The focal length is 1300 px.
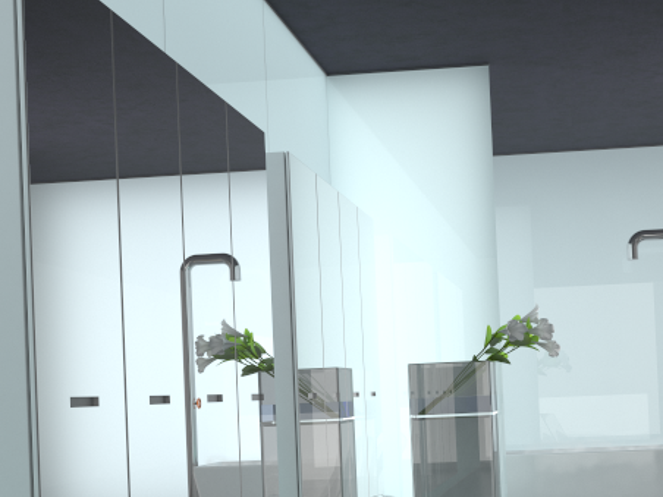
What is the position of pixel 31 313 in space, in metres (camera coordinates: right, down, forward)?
(-0.81, 0.18, 3.63)

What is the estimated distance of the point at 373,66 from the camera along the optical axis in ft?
33.1

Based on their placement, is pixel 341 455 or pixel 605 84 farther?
pixel 605 84

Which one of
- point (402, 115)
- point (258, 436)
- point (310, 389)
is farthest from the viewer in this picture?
point (402, 115)

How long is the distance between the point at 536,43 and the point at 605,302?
464 centimetres

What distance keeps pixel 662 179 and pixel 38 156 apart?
1062 centimetres

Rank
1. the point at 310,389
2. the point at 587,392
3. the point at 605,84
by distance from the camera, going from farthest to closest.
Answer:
the point at 587,392, the point at 605,84, the point at 310,389

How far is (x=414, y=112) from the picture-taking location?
10.1 metres

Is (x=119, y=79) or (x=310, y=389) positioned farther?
(x=310, y=389)

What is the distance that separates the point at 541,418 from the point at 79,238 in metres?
10.1

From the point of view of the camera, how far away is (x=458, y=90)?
33.0ft

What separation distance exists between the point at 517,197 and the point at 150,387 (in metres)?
9.63

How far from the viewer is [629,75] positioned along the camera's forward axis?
414 inches

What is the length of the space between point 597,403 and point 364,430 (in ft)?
17.5

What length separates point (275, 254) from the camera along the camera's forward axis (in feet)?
22.6

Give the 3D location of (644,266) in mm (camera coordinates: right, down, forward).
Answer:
(3271, 174, 13403)

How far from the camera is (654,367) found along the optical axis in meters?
13.3

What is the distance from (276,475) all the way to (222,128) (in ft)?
5.53

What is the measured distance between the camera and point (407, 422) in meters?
9.87

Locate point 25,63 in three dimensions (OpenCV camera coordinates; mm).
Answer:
(-830, -500, 3718)

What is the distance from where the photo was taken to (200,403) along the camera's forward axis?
5072mm

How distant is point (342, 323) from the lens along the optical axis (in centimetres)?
813
